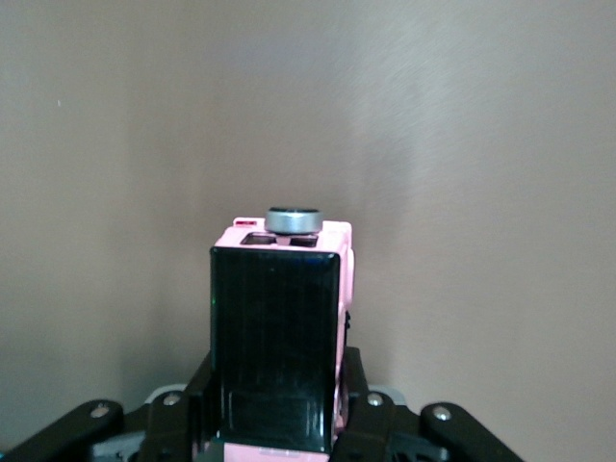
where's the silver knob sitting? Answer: on top of the pink device
Depth of the point at [279, 332] from the viewer in inches? Number only. Answer: 4.9
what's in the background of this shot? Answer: A plain greyish-beige wall or similar smooth surface.
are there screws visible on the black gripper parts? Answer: Yes, there are silver screw heads on the black parts.
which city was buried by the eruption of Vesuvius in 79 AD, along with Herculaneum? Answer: Pompeii was buried in that eruption.
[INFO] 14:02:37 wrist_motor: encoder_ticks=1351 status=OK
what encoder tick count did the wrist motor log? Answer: 1351 ticks
